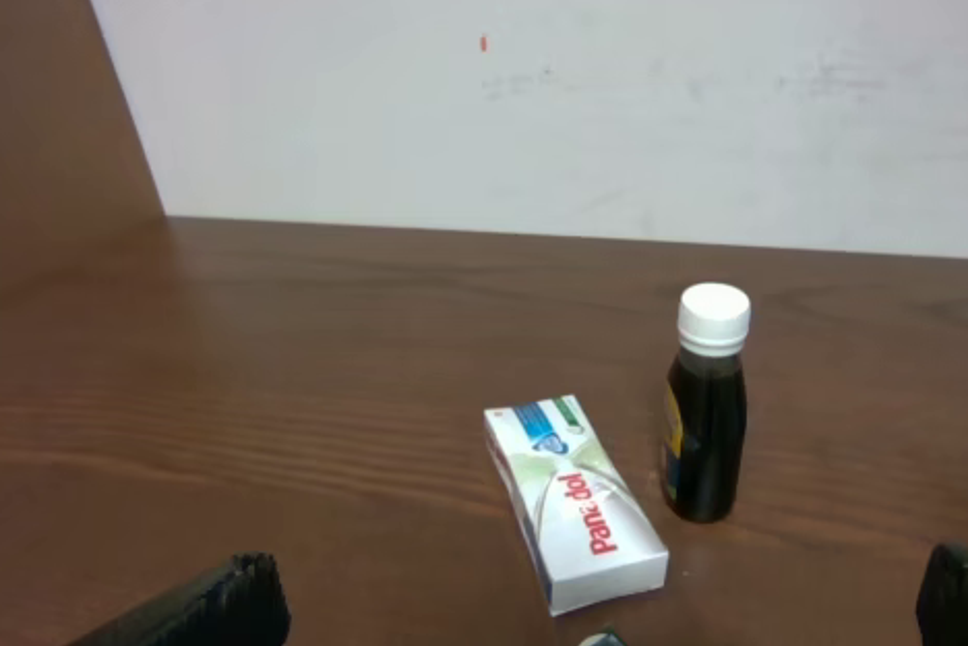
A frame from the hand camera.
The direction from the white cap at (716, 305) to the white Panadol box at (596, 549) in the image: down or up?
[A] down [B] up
A
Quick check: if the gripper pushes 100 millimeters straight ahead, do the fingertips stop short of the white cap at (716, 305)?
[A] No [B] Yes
B
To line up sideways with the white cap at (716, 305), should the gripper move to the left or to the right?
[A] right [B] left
A
